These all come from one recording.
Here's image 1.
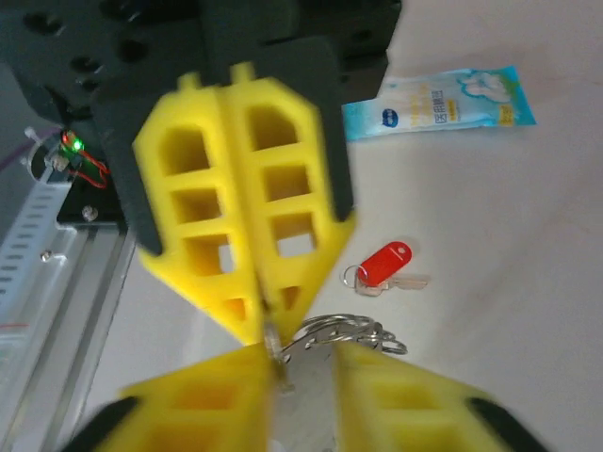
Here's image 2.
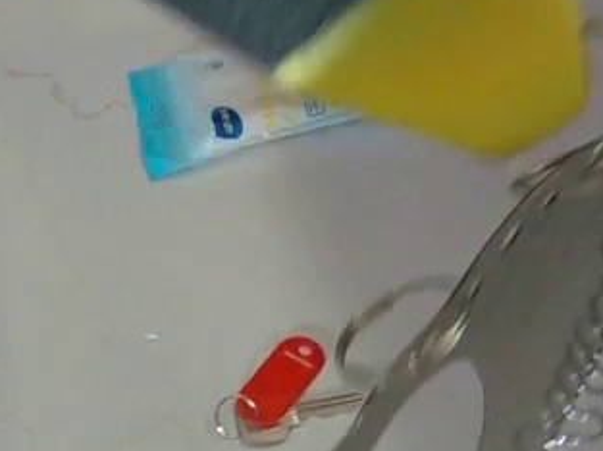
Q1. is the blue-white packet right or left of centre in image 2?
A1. Left.

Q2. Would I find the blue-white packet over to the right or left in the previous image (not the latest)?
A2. Right.

